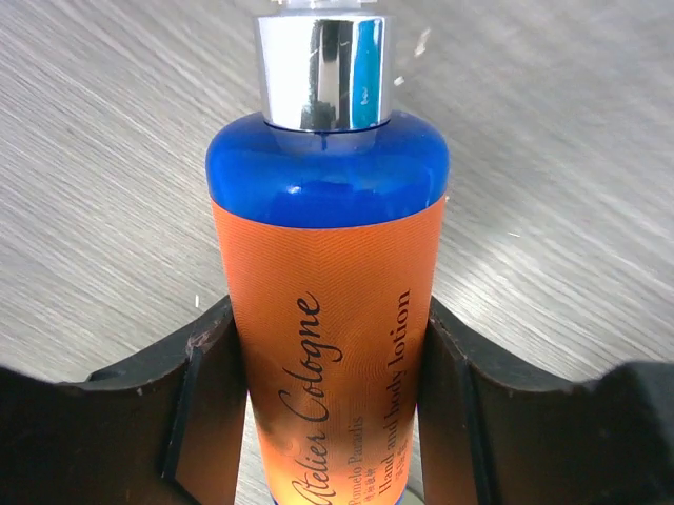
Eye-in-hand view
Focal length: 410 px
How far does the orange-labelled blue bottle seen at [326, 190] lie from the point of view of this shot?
In this image, the depth of the orange-labelled blue bottle seen at [326, 190] is roughly 7.5 cm.
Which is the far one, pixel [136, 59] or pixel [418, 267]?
Between pixel [418, 267] and pixel [136, 59], the one that lies farther from the camera is pixel [136, 59].
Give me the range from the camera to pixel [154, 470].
Along the camera's viewing axis, pixel [154, 470] is 6.9 cm out.
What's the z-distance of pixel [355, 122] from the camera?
Pixel [355, 122] has a depth from the camera of 8.1 cm.
